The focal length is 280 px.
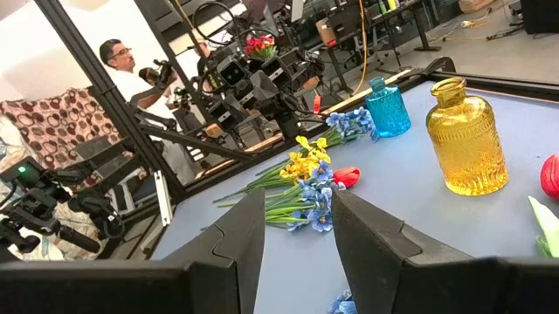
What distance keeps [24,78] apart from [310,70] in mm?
3921

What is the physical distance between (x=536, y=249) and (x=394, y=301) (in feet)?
0.85

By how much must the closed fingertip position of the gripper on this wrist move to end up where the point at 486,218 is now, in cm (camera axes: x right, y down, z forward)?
(19.9, 4.7, 17.5)

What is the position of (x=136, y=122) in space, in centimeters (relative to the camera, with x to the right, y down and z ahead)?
(-36.1, -8.0, 72.2)

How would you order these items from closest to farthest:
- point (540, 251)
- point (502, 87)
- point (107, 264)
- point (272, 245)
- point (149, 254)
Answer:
point (107, 264) < point (540, 251) < point (272, 245) < point (502, 87) < point (149, 254)

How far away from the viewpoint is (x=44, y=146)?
114.15 inches

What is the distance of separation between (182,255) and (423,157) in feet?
1.44

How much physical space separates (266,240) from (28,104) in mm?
3681

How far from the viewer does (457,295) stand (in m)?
0.05

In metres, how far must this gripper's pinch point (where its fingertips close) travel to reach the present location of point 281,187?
0.47

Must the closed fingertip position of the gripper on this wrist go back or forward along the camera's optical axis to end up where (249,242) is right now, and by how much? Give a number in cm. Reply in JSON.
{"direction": "back", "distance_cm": 4.1}

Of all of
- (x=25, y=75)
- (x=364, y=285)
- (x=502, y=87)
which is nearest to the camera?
(x=364, y=285)

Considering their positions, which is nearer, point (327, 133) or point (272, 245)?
point (272, 245)

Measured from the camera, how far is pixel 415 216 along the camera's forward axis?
33.2cm

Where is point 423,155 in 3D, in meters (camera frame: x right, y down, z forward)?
(0.221, 0.003, 0.434)

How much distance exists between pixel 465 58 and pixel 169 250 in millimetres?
3664

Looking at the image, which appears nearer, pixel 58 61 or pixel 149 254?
pixel 149 254

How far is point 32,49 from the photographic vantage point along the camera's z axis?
127.42 inches

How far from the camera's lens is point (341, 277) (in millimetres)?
306

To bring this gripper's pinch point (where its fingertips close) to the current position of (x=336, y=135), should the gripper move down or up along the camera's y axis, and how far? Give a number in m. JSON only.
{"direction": "up", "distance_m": 0.058}

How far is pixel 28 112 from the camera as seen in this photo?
290.7cm

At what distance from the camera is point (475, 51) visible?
3.19m

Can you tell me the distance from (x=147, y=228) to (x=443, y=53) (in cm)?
413.6

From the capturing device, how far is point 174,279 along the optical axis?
0.112ft

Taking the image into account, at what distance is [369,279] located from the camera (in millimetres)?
78

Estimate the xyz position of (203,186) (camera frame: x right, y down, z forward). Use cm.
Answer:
(-20.8, 8.9, 78.6)

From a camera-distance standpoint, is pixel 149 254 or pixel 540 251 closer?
pixel 540 251
